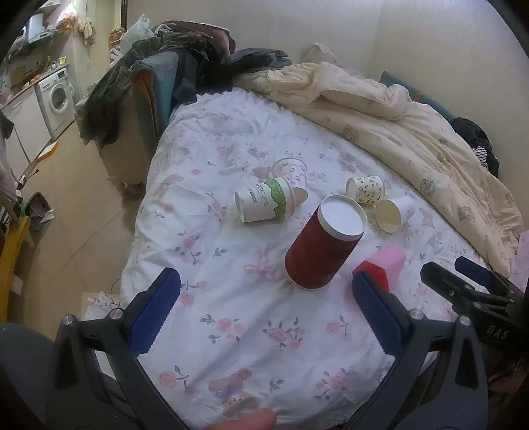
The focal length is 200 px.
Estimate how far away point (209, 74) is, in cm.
77.8
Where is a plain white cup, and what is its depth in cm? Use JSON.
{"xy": [392, 212], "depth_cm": 34.8}
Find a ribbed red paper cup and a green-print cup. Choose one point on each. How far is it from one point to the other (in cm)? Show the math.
Ribbed red paper cup: at (335, 229), depth: about 19.8 cm
Green-print cup: at (268, 199), depth: about 30.8 cm
Offset in the image plane: about 7.5 cm
Depth offset = 30.8 - 19.8 = 11.0 cm
Distance = sqrt(offset in the image plane^2 + depth offset^2) = sqrt(7.5^2 + 11.0^2) = 13.3 cm
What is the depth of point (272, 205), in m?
0.31
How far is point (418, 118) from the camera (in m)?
0.66
